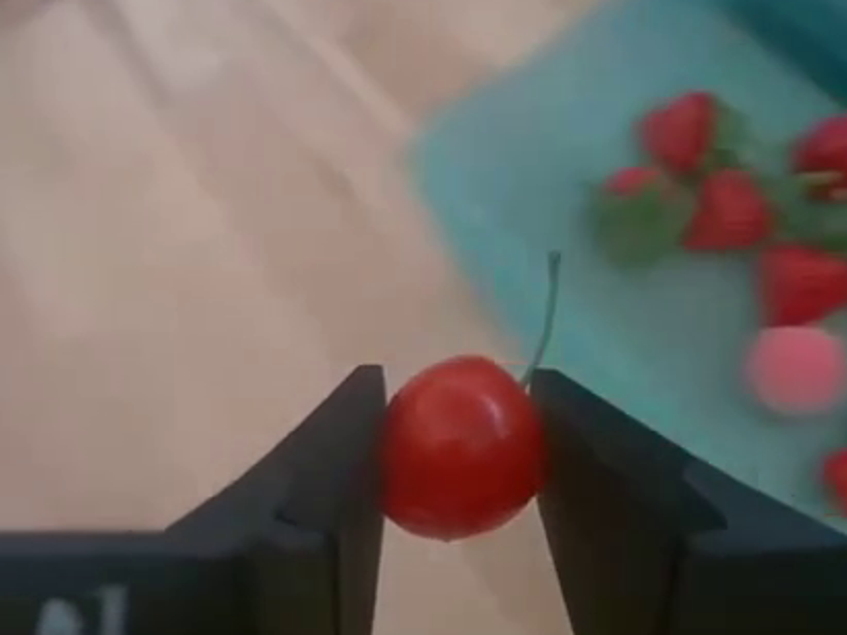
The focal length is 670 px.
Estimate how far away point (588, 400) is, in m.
0.093
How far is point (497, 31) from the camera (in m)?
0.330
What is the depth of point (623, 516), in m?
0.070
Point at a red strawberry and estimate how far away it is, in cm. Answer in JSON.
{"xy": [732, 223], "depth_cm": 25.3}
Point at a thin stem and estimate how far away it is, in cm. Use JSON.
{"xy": [553, 256], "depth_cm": 28.3}
